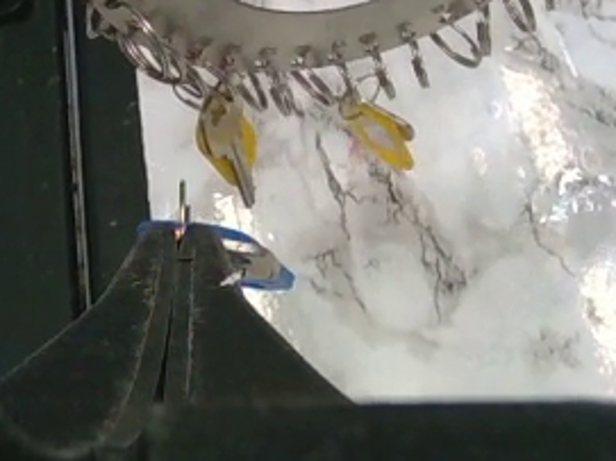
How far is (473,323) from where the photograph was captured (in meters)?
0.328

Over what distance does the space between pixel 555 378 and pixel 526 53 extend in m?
0.126

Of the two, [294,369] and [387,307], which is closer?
[294,369]

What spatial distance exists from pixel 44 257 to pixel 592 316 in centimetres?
21.9

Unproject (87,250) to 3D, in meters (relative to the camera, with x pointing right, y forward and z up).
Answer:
(-0.094, 0.378, -0.009)

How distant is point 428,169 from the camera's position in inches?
13.84

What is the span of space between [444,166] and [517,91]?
0.041 m

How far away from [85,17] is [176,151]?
3.81 inches

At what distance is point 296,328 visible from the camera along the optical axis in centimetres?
34.4

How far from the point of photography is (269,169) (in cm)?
36.7

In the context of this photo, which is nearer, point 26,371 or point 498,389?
point 26,371

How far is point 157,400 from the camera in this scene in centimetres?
7.9

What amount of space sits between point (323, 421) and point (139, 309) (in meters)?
0.073

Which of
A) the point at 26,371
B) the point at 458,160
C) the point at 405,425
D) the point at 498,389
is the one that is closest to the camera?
the point at 405,425

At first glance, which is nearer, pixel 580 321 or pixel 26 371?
pixel 26 371

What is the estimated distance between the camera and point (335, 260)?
349mm

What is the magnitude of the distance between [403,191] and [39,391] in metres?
0.278

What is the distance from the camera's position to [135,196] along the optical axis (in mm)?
381

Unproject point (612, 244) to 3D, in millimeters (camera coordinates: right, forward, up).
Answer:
(106, 326, -4)

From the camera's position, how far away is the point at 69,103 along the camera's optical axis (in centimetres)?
40.6

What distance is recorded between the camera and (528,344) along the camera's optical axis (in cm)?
32.2

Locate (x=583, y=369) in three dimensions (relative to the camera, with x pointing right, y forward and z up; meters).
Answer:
(0.091, 0.316, -0.045)

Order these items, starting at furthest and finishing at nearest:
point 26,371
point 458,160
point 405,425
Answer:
point 458,160 → point 26,371 → point 405,425
